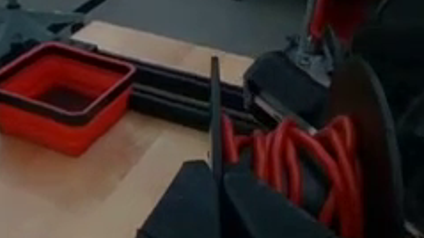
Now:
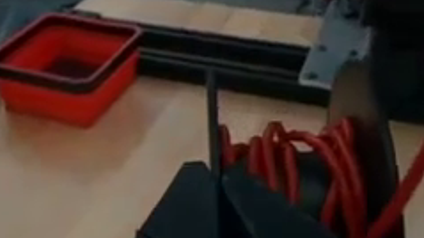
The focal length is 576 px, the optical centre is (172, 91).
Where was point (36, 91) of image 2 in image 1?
[32, 117]
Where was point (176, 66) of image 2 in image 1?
[166, 105]
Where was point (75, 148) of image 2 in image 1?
[63, 175]
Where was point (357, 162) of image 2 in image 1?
on the gripper
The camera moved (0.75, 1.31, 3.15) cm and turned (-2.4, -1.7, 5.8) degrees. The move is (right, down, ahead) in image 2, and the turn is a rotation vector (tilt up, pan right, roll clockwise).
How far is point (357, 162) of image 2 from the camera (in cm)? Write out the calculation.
Match in image 1: it moves with the camera, so can't triangulate
Depth ≈ 13.8 cm
